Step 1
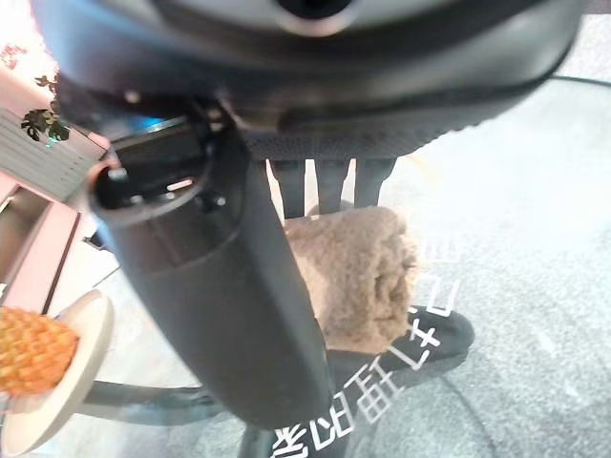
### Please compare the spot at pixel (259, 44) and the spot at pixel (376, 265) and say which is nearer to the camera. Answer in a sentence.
The spot at pixel (259, 44) and the spot at pixel (376, 265) differ in depth, and the closer of them is the spot at pixel (259, 44).

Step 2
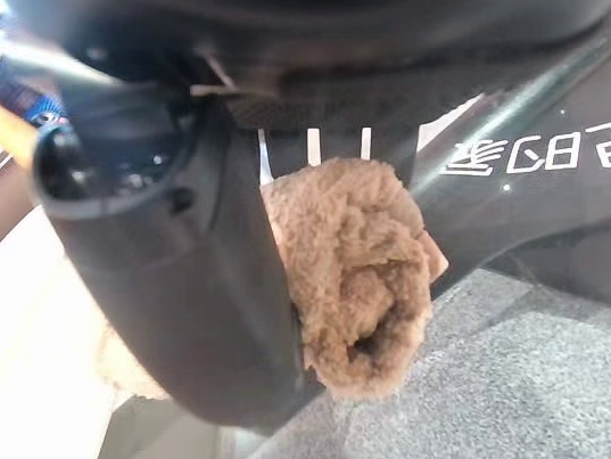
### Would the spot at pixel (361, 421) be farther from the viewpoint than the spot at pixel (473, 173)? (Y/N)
Y

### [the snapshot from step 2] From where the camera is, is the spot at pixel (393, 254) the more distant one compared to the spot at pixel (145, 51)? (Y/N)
Y

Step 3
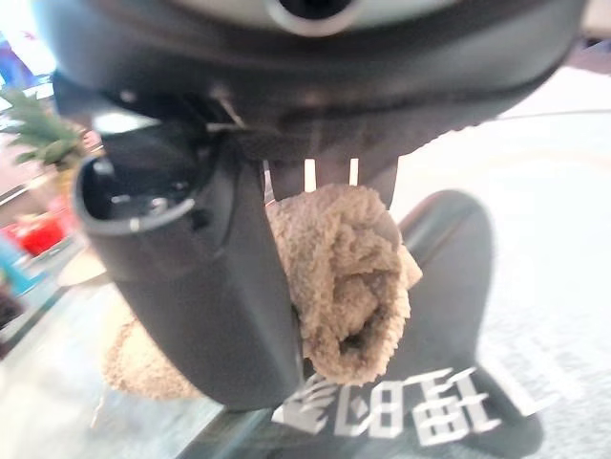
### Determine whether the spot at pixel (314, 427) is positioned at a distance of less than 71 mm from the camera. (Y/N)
N

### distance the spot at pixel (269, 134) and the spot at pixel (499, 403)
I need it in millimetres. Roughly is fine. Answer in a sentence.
The spot at pixel (499, 403) lies at a distance from the spot at pixel (269, 134) of about 109 mm.

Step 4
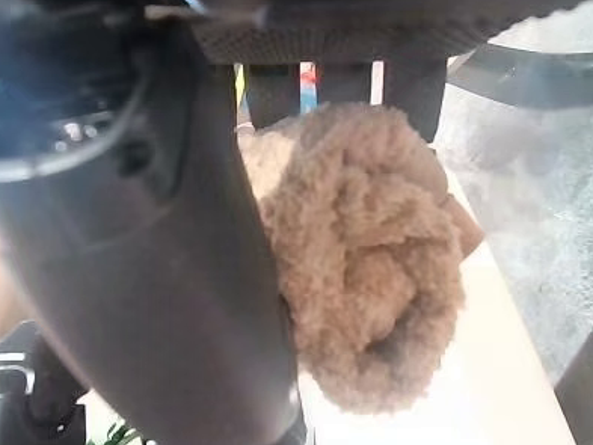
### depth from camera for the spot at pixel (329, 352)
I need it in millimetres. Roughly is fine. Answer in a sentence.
In camera coordinates, the spot at pixel (329, 352) has a depth of 85 mm.

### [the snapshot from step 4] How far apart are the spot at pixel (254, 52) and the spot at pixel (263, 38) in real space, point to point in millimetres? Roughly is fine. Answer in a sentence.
A straight line from the spot at pixel (254, 52) to the spot at pixel (263, 38) would be 5 mm long.

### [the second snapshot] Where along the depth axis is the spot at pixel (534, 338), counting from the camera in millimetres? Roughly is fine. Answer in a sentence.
Relative to the camera, the spot at pixel (534, 338) sits at a depth of 411 mm.

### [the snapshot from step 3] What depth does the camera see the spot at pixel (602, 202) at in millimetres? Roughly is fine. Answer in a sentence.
The spot at pixel (602, 202) has a depth from the camera of 145 mm.

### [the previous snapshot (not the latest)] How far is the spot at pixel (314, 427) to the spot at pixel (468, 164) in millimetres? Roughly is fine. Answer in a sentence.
Going straight from the spot at pixel (314, 427) to the spot at pixel (468, 164) covers 220 mm.

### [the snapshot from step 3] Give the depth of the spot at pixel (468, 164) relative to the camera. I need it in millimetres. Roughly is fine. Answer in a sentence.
The photo places the spot at pixel (468, 164) at a depth of 233 mm.

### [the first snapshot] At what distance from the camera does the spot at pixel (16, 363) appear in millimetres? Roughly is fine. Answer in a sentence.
By my estimate, the spot at pixel (16, 363) is 278 mm from the camera.

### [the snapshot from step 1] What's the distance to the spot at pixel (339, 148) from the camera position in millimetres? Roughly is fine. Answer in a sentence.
Looking through the camera, the spot at pixel (339, 148) is about 64 mm away.

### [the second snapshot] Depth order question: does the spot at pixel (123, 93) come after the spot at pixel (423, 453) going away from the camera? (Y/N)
N

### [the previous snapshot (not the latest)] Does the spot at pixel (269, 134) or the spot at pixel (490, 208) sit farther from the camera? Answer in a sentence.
Of the spot at pixel (269, 134) and the spot at pixel (490, 208), the one with the larger depth is the spot at pixel (490, 208).

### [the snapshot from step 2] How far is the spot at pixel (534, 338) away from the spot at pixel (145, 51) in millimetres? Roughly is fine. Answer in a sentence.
The actual distance between the spot at pixel (534, 338) and the spot at pixel (145, 51) is close to 493 mm.

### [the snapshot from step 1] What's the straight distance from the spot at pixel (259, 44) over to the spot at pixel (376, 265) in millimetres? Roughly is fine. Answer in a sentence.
The direct distance between the spot at pixel (259, 44) and the spot at pixel (376, 265) works out to 91 mm.

